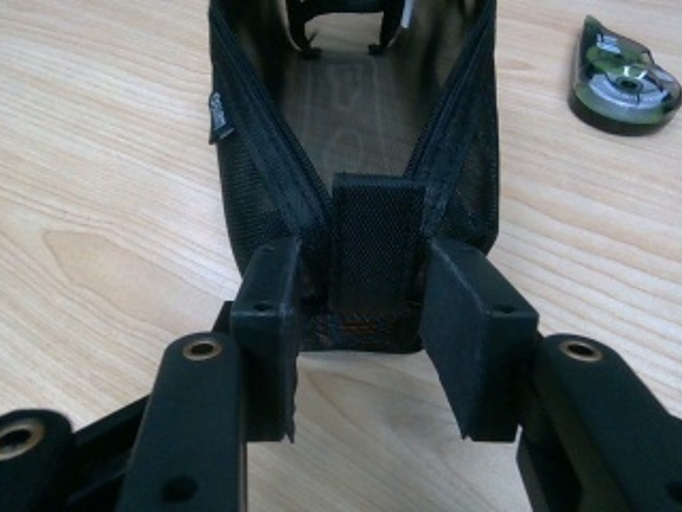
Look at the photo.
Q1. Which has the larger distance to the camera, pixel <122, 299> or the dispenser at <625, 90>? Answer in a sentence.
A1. That's the dispenser at <625, 90>.

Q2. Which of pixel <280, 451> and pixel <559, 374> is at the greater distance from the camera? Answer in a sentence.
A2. Pixel <280, 451> is the farther one.

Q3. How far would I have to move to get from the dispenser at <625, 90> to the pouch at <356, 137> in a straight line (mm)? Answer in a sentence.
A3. The distance is about 136 mm.

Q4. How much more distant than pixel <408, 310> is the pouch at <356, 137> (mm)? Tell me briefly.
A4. Around 108 mm, I think.

